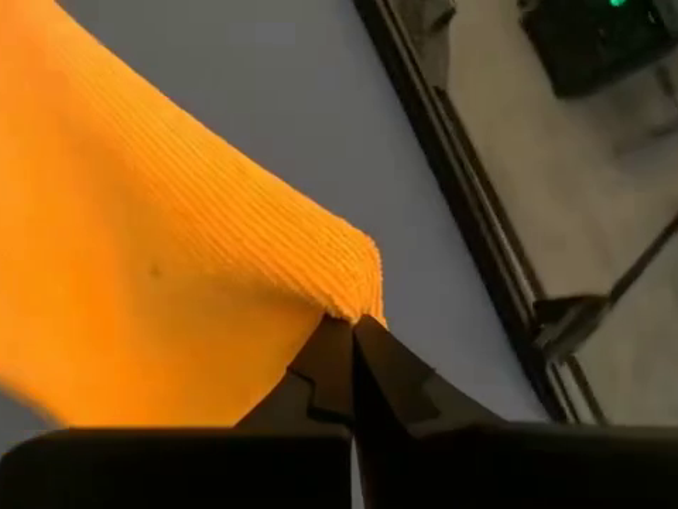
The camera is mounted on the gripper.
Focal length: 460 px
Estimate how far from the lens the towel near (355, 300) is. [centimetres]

11.5 cm

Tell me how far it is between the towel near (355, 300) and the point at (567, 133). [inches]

98.0 in

